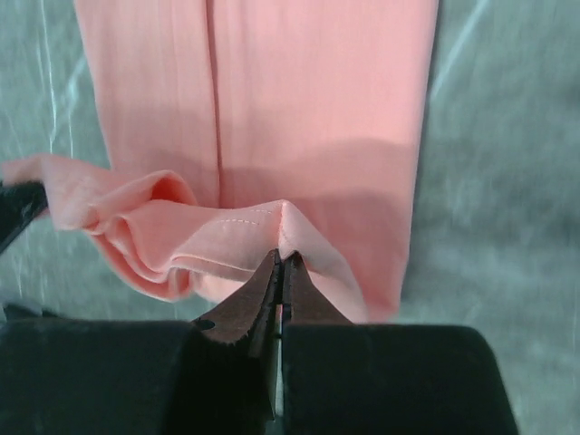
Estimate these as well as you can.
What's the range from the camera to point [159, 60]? 22.5 centimetres
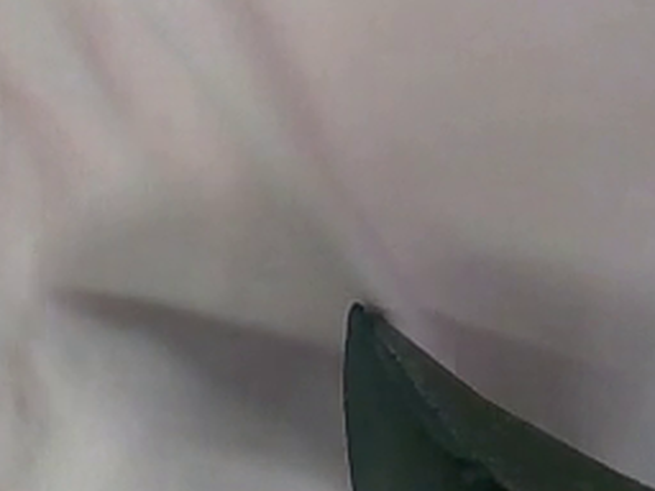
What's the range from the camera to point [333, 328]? 15.8 centimetres
